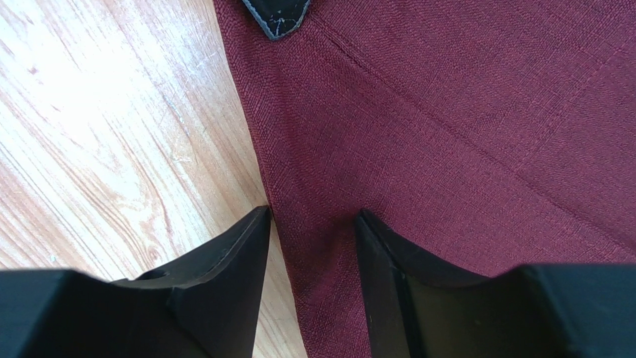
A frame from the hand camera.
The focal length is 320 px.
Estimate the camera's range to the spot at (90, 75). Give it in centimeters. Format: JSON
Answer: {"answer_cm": 12.6}
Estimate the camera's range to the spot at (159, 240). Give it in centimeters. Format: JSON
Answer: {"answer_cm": 14.6}
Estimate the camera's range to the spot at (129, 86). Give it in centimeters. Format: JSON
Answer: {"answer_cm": 13.0}
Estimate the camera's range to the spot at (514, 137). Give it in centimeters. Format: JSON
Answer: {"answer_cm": 16.5}
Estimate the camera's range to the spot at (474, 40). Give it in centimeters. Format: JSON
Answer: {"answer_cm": 14.9}
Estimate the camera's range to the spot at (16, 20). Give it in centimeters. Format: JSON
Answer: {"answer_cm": 11.8}
